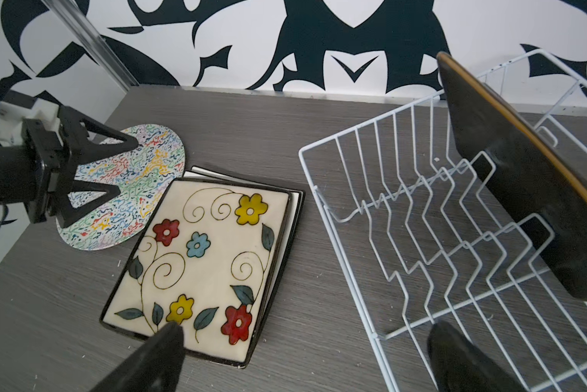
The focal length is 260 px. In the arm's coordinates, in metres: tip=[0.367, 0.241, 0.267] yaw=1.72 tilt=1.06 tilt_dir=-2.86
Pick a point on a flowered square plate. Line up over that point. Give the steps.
Flowered square plate: at (200, 271)
Spot straight below the gripper: (351, 356)
Gap right in the picture ≈ -0.189 m
Gap up in the picture ≈ 0.093 m
Picture right, in the arm's axes = (cos(yaw), sin(yaw)) = (cos(1.72), sin(1.72)) = (-0.149, 0.989)
Picture up, in the arm's axes = (-sin(yaw), cos(yaw)) = (-0.989, -0.149)
Move = gap right × picture right + gap up × picture up = -0.189 × (-0.149, 0.989) + 0.093 × (-0.989, -0.149) = (-0.064, -0.201) m
New position = tip + move = (0.367, 0.241) + (-0.064, -0.201) = (0.303, 0.040) m
Length of the move = √((-0.064)² + (-0.201)²) = 0.211 m
Lined up before moving (within 0.02 m)? 0.211 ≥ 0.02, so no
